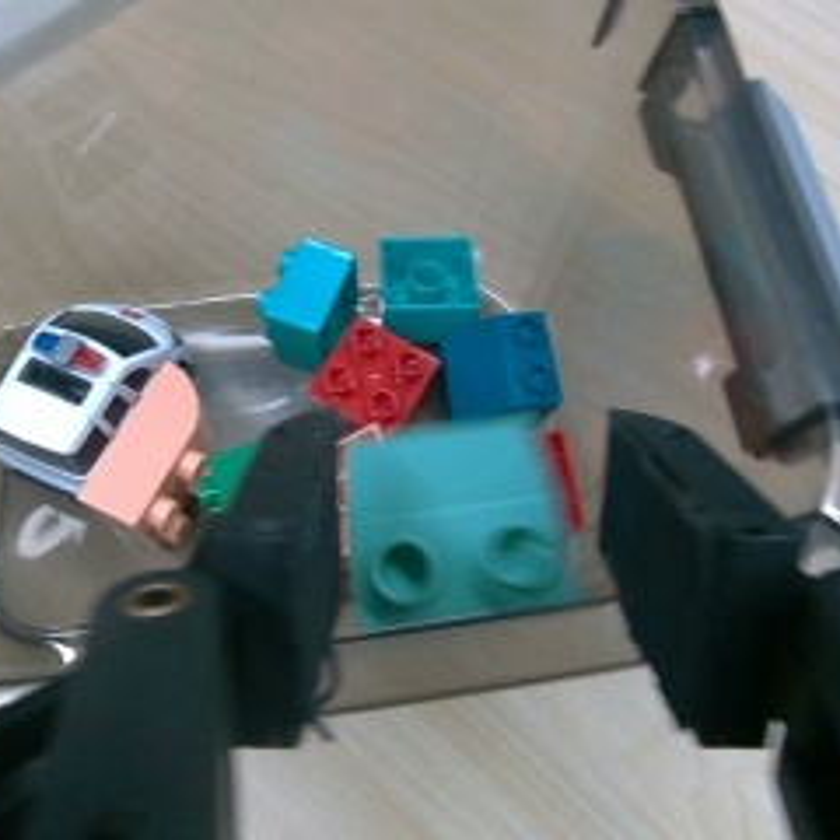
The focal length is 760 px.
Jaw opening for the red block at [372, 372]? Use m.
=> 0.032m
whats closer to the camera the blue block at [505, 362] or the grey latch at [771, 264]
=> the grey latch
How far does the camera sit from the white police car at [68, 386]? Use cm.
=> 21.6cm
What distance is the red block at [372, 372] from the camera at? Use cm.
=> 24.3cm
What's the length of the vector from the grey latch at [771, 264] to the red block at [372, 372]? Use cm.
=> 12.9cm
